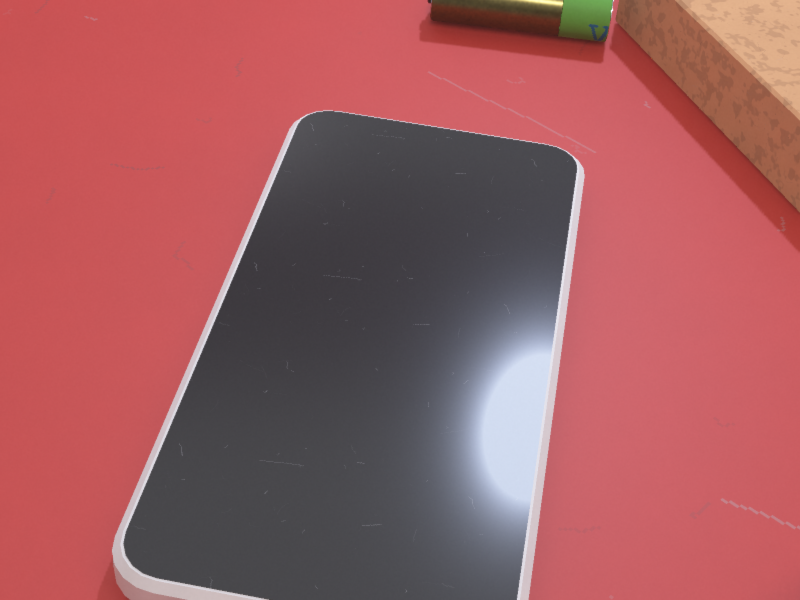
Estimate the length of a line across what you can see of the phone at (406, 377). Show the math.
Real span ≈ 7.2 cm
Endpoints: (195, 350), (554, 397)
Span in pixels = √((554 − 195)² + (397 − 350)²) = 362 px
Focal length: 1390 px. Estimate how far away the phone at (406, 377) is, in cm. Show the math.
Distance from the camera = focal length × real span / span in pixels = 1390 × 7.2 / 362 = 27.6 cm
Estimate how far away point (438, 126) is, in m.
0.356
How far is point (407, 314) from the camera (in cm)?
28.9
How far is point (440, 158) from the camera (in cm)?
33.1
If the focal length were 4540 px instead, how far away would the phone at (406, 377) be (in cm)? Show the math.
Distance from the camera = focal length × real span / span in pixels = 4540 × 7.2 / 362 = 90.3 cm
